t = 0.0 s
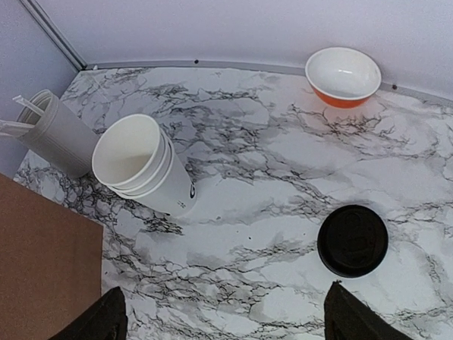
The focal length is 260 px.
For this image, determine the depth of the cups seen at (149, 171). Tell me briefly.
Around 252mm.

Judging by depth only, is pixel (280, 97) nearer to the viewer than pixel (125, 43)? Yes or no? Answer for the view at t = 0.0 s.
yes

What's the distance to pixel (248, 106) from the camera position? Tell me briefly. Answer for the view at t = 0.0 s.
Maybe 432mm.

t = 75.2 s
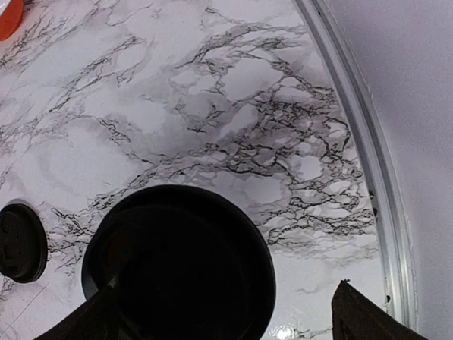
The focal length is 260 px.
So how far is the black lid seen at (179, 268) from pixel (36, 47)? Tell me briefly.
346mm

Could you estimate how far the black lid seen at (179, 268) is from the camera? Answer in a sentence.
The black lid seen at (179, 268) sits about 93mm away.

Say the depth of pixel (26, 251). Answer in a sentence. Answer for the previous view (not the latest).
It's roughly 227mm from the lens.

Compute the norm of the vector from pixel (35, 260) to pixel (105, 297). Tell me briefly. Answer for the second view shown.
Just about 198mm.

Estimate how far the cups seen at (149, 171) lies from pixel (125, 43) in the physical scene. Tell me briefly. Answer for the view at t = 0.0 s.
Approximately 478mm.

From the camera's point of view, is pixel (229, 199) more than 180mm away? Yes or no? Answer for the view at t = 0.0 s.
yes

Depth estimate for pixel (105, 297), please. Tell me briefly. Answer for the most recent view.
Roughly 82mm.

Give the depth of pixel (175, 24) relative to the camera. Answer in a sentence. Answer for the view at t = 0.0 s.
The depth is 469mm.

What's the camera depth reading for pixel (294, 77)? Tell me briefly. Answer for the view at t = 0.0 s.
Depth: 438mm.

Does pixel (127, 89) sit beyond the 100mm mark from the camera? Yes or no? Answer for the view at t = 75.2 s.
yes

